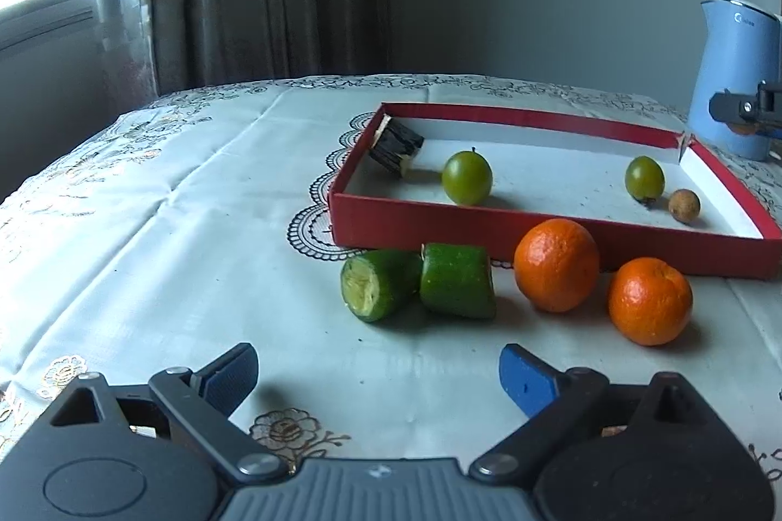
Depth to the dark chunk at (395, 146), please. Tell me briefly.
I'd estimate 27.8 cm.
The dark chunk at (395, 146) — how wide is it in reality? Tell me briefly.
That'd be about 3.1 cm.
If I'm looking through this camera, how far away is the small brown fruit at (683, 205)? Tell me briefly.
Close to 23.6 cm.
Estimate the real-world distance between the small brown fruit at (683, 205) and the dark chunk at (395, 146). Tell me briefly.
approx 22.1 cm
